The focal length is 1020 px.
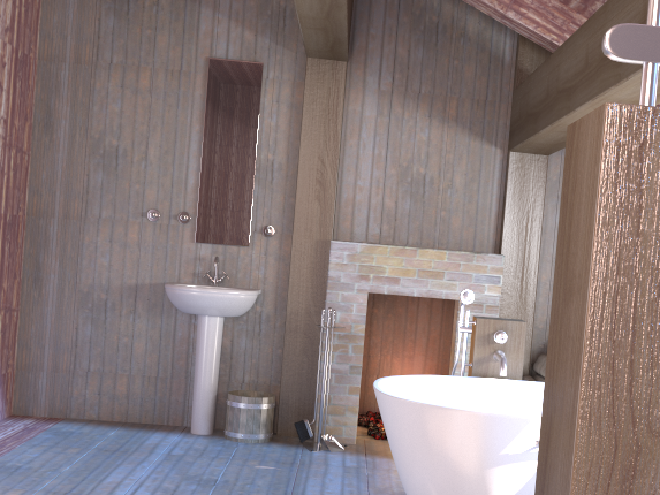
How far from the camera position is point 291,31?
677 centimetres

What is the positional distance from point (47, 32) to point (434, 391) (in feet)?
11.7

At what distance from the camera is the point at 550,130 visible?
542 cm

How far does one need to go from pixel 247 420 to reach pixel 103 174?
1.86 meters

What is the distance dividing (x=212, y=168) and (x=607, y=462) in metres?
5.63

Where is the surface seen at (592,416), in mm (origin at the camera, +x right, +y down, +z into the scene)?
(340, 219, 1294)

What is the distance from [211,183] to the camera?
6754 millimetres

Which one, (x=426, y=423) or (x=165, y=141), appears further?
(x=165, y=141)

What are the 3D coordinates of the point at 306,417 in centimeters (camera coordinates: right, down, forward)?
(-15, 111, 668)

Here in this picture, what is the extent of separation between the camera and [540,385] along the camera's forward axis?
5153 mm

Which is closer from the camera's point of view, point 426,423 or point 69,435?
point 426,423

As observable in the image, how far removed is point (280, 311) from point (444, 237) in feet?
3.89

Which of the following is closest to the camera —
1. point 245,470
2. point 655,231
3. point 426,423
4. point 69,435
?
point 655,231

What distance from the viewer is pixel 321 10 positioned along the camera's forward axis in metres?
5.32

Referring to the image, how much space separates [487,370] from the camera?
525 centimetres

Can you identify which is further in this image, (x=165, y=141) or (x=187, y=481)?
(x=165, y=141)

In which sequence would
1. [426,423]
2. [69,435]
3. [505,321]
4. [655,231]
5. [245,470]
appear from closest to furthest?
[655,231] → [426,423] → [505,321] → [245,470] → [69,435]

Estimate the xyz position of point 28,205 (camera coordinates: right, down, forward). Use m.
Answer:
(-1.93, -0.27, 6.81)

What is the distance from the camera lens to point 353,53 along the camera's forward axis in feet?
22.2

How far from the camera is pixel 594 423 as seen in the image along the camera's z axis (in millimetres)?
1294

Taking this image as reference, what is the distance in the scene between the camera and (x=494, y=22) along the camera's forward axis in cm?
674

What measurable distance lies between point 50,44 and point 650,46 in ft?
19.0

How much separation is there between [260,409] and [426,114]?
2197mm
